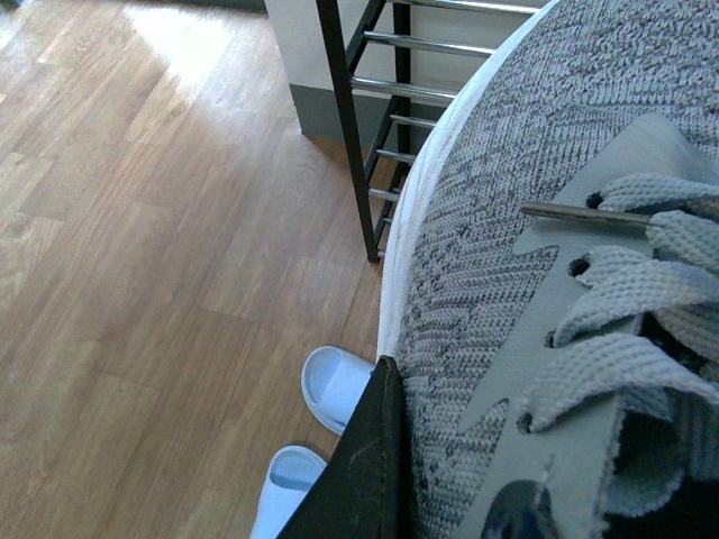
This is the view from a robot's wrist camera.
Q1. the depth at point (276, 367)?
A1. approximately 25.0 inches

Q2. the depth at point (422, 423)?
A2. approximately 3.0 inches

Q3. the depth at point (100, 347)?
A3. approximately 26.8 inches

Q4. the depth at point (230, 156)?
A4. approximately 32.4 inches

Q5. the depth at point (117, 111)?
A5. approximately 36.2 inches

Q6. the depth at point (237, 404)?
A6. approximately 24.4 inches

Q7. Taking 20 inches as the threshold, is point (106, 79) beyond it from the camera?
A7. yes

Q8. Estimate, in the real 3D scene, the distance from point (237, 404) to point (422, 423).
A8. approximately 23.3 inches

